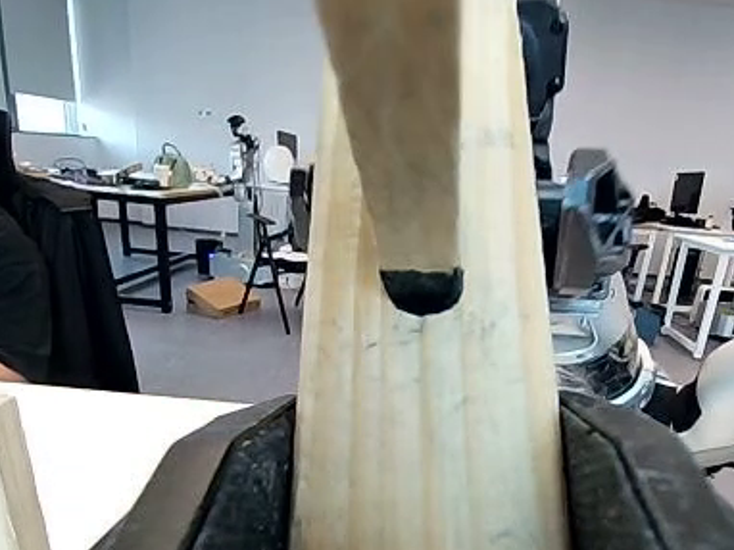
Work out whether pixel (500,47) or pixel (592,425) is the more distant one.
pixel (500,47)
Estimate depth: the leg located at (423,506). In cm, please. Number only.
7.4
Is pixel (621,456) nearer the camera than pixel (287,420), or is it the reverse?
pixel (621,456)
